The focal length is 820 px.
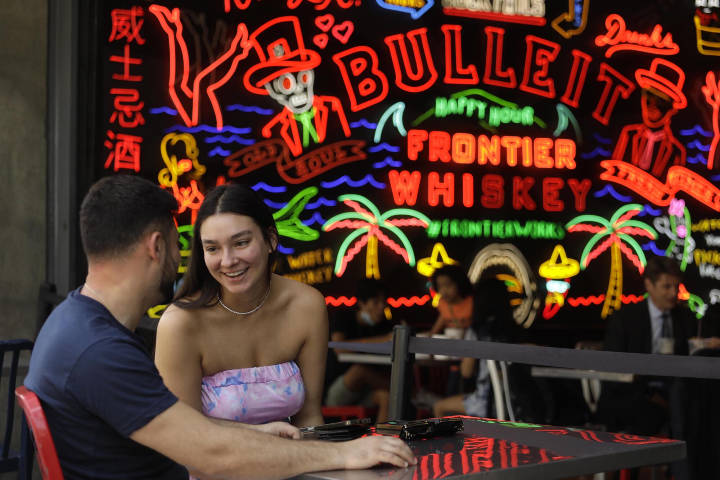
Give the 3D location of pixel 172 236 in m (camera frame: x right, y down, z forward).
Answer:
(-0.40, -0.01, 1.73)

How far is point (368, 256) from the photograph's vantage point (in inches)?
243

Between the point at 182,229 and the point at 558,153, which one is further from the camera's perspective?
the point at 558,153

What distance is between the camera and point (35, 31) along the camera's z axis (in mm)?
4828

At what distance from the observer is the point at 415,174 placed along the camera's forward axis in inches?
250

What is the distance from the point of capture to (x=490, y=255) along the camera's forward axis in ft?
22.2

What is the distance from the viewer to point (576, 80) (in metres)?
6.85

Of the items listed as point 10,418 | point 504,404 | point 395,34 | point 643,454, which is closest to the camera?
point 643,454

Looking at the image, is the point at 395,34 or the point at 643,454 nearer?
the point at 643,454

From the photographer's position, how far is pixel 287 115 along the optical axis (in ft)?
18.5

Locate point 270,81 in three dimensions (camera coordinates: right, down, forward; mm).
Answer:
(-607, -1072, 5523)

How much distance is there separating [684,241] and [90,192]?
21.0 feet

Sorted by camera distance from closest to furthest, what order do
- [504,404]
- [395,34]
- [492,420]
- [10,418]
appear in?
[492,420] → [10,418] → [504,404] → [395,34]

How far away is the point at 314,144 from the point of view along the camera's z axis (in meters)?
5.82

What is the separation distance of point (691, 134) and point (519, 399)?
379cm

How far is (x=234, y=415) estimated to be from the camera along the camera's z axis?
228 centimetres

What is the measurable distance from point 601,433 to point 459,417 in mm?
363

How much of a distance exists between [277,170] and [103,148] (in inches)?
49.5

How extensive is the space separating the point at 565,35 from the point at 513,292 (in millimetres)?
2185

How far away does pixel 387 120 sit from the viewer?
6.21 meters

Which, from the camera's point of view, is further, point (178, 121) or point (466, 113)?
point (466, 113)

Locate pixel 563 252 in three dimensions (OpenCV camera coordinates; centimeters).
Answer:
(174, 10, 702)

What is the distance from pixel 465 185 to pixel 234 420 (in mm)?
4571
